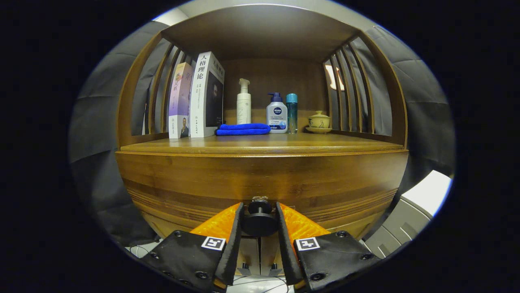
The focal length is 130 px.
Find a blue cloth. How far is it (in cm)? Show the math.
Location: (253, 128)
Edge pixels: (217, 130), (270, 128)
Apparent span = √((270 − 217)² + (130 − 128)²) = 53 px
True span ≈ 13.5 cm
Distance = focal length × true span / apparent span = 130 × 13.5 / 53 = 33.1 cm
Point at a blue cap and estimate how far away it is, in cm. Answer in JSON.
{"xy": [291, 98], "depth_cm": 36.9}
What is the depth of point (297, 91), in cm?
46.0
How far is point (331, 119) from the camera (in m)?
0.458
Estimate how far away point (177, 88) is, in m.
0.240
